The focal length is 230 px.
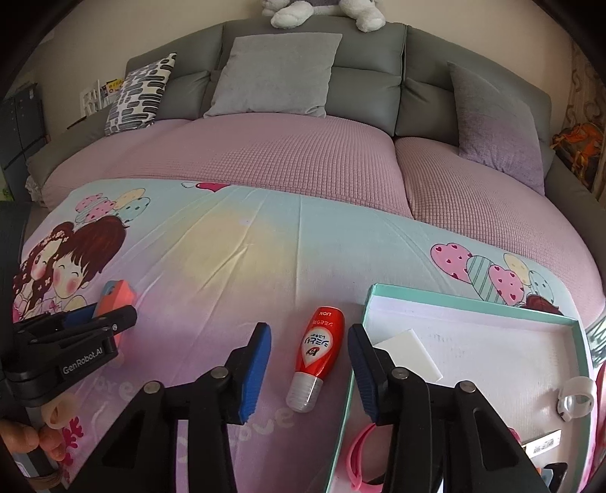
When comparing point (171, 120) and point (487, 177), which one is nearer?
point (487, 177)

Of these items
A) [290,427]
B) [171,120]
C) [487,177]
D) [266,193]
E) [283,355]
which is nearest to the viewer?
[290,427]

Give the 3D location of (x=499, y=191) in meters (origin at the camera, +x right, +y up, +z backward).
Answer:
(0.443, 0.176, -0.378)

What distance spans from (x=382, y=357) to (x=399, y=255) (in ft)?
0.521

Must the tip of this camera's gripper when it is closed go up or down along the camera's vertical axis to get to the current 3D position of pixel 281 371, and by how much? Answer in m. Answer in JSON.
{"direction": "down", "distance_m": 0.035}

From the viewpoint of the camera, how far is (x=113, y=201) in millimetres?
277

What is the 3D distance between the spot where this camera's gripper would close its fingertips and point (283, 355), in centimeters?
4.3

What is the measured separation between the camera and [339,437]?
0.099 meters

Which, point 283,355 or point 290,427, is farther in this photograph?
point 283,355

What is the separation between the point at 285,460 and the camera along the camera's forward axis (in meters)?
0.109

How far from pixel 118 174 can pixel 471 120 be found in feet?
3.177

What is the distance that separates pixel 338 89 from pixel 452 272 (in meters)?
0.719

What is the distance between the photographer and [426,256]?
226mm

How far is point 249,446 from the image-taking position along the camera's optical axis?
0.114 m

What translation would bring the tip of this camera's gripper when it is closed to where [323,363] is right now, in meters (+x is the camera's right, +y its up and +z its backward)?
(0.009, -0.024, -0.010)

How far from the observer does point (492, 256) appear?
23.2 cm

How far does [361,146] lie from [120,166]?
59.3 cm

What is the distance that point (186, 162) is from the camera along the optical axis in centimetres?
37.7

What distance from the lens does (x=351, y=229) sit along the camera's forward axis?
249mm

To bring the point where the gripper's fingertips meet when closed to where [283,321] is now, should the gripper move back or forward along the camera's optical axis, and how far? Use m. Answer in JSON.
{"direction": "forward", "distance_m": 0.047}

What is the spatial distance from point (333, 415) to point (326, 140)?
48.4 centimetres

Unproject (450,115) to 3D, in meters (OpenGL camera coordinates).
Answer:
(0.479, 0.512, -0.546)

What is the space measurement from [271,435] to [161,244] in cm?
21.6

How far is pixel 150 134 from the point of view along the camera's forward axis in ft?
2.001

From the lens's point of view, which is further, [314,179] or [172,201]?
[314,179]

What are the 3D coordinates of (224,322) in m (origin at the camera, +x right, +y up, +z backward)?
(-0.065, -0.043, -0.172)

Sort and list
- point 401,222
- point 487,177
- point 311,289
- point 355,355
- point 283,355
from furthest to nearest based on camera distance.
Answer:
point 487,177, point 401,222, point 311,289, point 283,355, point 355,355
